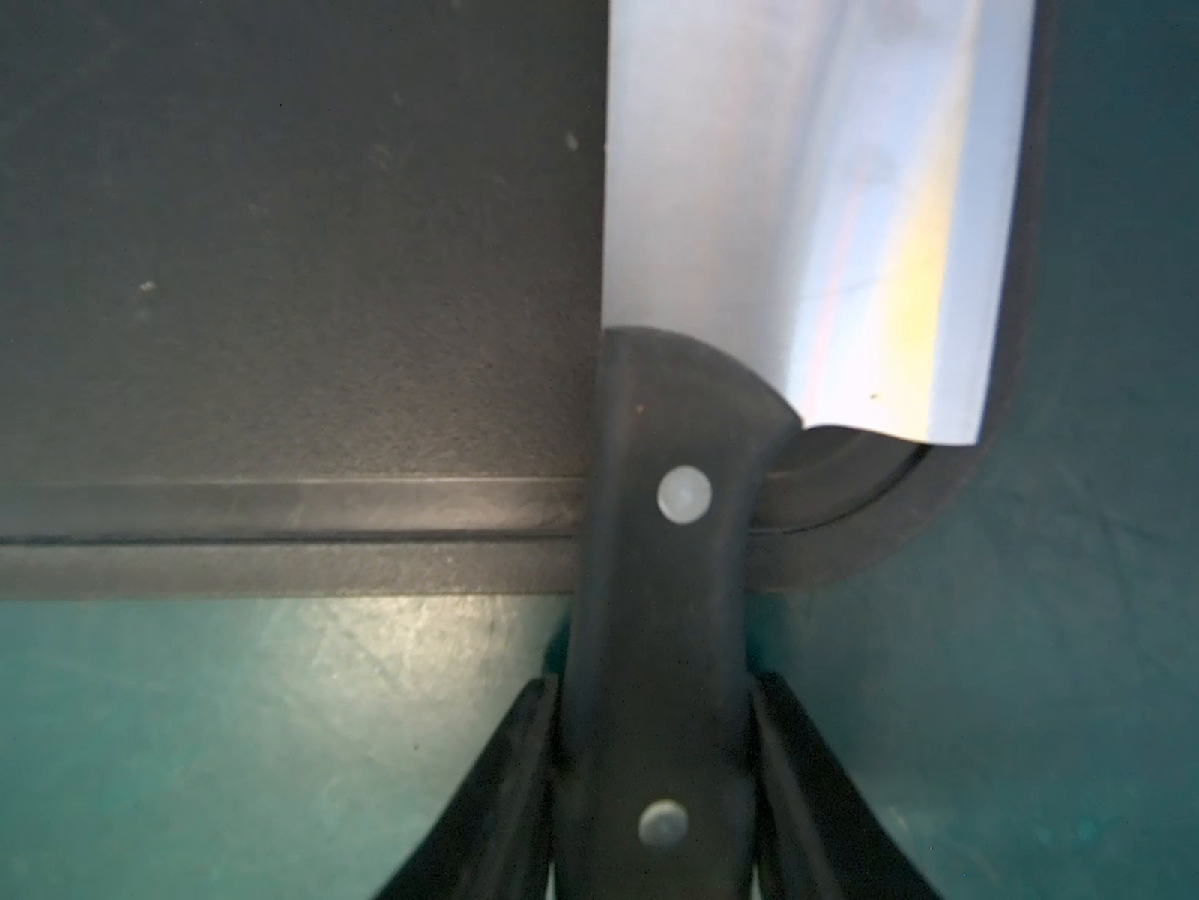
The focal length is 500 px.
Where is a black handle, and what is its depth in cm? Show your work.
Position in the image: (656, 723)
Edges: (574, 611), (743, 629)
Size in pixels = √((743 − 574)² + (629 − 611)²) = 170 px
Real size ≈ 2.6 cm
Distance = focal length × real size / size in pixels = 500 × 2.6 / 170 = 7.6 cm
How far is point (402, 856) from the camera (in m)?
0.101
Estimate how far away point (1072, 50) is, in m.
0.085
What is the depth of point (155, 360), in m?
0.088
